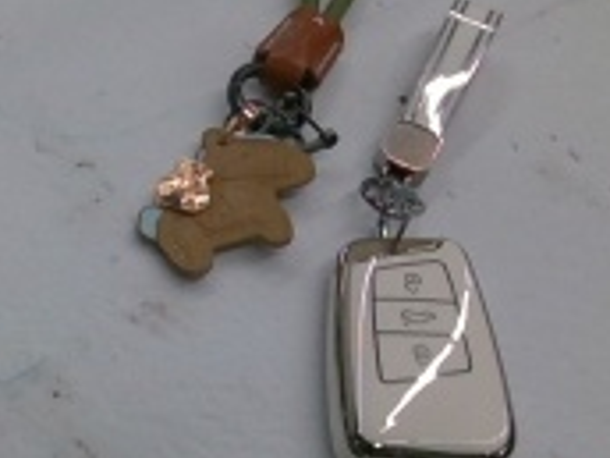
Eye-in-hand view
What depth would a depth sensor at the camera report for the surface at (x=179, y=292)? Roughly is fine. about 198 mm
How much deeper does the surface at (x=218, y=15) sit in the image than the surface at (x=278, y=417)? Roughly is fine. about 102 mm
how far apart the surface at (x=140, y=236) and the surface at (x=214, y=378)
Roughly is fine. about 47 mm
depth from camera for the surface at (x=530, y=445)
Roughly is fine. about 194 mm
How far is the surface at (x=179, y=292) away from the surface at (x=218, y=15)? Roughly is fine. about 127 mm
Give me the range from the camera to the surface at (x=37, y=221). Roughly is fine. about 201 mm
